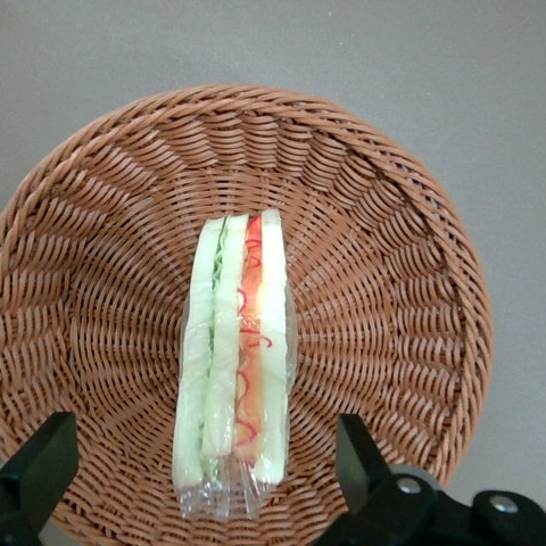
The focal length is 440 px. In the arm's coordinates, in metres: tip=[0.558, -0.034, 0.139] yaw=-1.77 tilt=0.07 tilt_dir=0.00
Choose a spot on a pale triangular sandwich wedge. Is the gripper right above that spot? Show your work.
Pale triangular sandwich wedge: pixel (231, 358)
Where the gripper would land: (215, 396)
Offset right in the picture: about 0.007 m
Offset up in the picture: about 0.013 m
Picture right, in the arm's axes = (cos(yaw), sin(yaw)) = (cos(-1.77), sin(-1.77)) = (-0.198, -0.980)
Picture up, in the arm's axes = (-sin(yaw), cos(yaw)) = (0.980, -0.198)
Move = offset right * picture right + offset up * picture up = 0.007 * (-0.198, -0.980) + 0.013 * (0.980, -0.198) = (0.011, -0.009) m
Target = tip + move = (0.558, -0.034) + (0.011, -0.009) = (0.569, -0.043) m
Distance to move = sqrt(0.011^2 + (-0.009)^2) = 0.014 m
Lined up (within 0.02 m)? 0.014 < 0.02, so yes
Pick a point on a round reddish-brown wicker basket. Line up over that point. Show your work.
Round reddish-brown wicker basket: pixel (82, 286)
Where the gripper would land: (215, 396)
Offset right in the picture: about -0.094 m
Offset up in the picture: about 0.036 m
Picture right, in the arm's axes = (cos(yaw), sin(yaw)) = (cos(-1.77), sin(-1.77)) = (-0.198, -0.980)
Picture up, in the arm's axes = (-sin(yaw), cos(yaw)) = (0.980, -0.198)
Move = offset right * picture right + offset up * picture up = -0.094 * (-0.198, -0.980) + 0.036 * (0.980, -0.198) = (0.054, 0.085) m
Target = tip + move = (0.558, -0.034) + (0.054, 0.085) = (0.612, 0.051) m
Distance to move = sqrt(0.054^2 + 0.085^2) = 0.101 m
Lined up before the move (within 0.02 m)? 0.101 >= 0.02, so no
